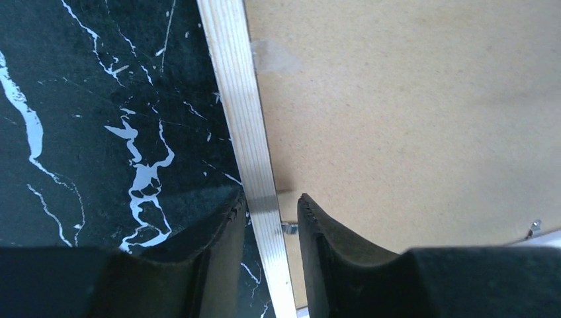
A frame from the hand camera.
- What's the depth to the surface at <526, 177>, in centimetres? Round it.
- Approximately 20 cm
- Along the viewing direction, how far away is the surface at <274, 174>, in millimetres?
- Approximately 151 mm
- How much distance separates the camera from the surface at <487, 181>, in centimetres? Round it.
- Approximately 19 cm
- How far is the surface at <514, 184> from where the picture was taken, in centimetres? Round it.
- Approximately 20 cm
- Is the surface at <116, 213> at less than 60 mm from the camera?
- No
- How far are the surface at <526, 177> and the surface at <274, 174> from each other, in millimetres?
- Approximately 183 mm
